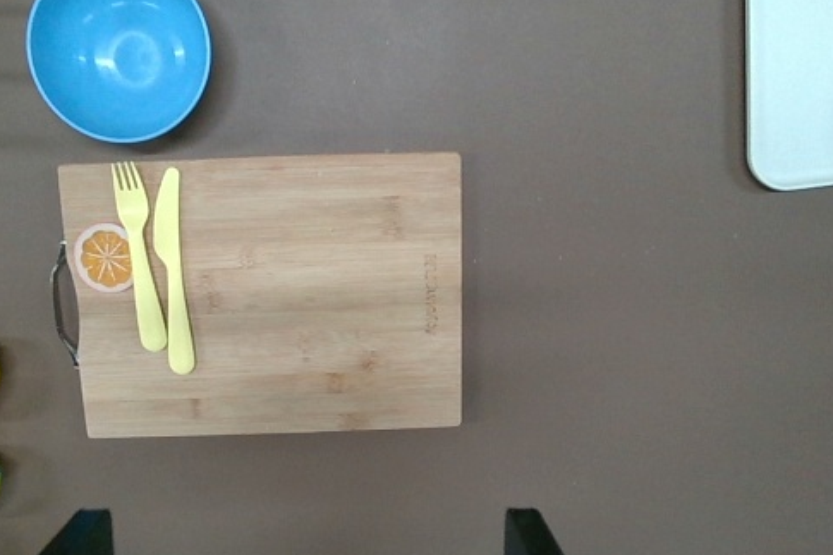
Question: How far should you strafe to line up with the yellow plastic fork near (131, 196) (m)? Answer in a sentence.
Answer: To line the gripper up with the yellow plastic fork near (131, 196), it needs to move 0.169 m left.

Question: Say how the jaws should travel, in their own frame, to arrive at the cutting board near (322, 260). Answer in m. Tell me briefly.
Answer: It's 0.016 m left, 0.038 m up and 0.394 m forward.

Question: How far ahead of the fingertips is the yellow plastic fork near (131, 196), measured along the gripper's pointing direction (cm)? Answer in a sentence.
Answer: Only counting the approach direction, the yellow plastic fork near (131, 196) is forward of the fingertip plane by 38.2 cm.

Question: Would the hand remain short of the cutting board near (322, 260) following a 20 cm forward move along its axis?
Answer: Yes

